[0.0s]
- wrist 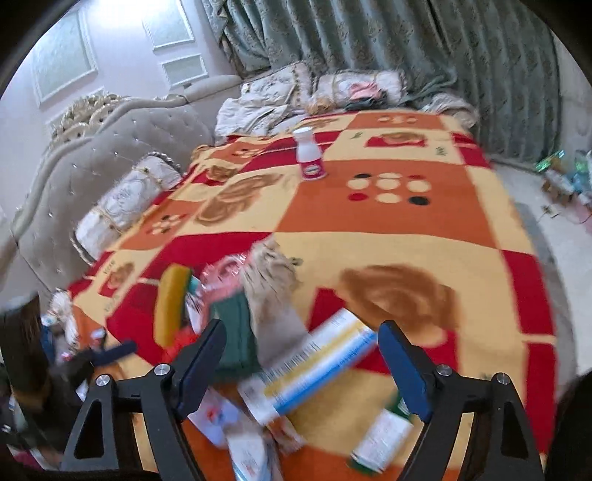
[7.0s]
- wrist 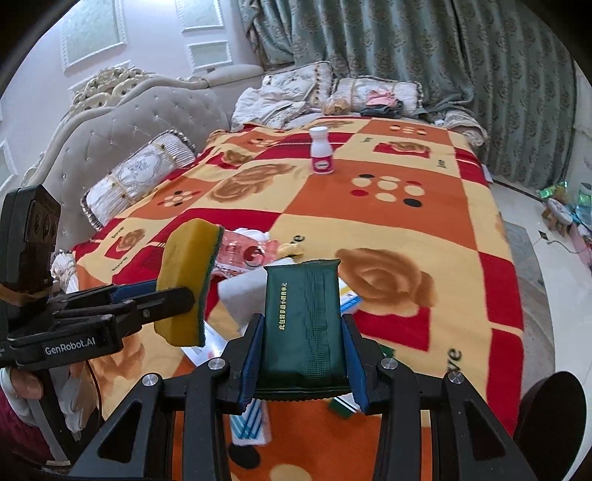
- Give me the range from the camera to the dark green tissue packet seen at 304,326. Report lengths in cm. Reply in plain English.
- Close to 11.3 cm.
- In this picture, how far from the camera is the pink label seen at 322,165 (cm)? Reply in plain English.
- 47.6 cm from the camera.
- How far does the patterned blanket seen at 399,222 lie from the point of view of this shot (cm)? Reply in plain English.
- The depth is 33.9 cm.
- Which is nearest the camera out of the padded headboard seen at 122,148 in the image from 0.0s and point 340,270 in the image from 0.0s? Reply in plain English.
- Point 340,270 in the image from 0.0s is nearer.
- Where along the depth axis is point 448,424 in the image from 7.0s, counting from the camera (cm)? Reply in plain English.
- Its depth is about 4.6 cm.
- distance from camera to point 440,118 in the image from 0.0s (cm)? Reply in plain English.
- Its depth is about 60.5 cm.
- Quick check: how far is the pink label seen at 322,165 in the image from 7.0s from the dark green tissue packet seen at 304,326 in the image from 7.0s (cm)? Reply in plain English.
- Looks like 44.4 cm.
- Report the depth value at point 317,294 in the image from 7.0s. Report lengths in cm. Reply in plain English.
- Roughly 12.4 cm.
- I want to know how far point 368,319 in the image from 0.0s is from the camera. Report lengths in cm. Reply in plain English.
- The depth is 21.9 cm.
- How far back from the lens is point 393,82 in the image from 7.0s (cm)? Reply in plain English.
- Maybe 112.6 cm.
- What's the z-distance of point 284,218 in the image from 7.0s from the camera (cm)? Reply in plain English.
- It's 39.3 cm away.
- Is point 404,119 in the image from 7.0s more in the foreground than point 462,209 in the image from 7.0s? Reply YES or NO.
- NO
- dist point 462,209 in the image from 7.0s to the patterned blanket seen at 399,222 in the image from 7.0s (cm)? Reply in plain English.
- Estimated: 14.6 cm.
